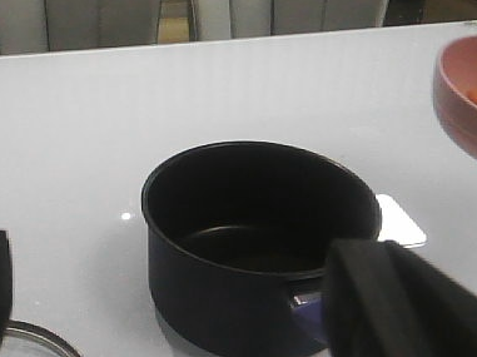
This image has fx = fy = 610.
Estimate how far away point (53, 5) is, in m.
1.405
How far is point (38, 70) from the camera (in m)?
0.891
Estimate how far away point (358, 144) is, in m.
0.699
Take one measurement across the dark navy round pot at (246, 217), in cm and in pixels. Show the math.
Actual span ≈ 17.6 cm
Opposite edges: (195, 345), (291, 146)
Apparent span = √((291 − 195)² + (345 − 146)²) = 221 px
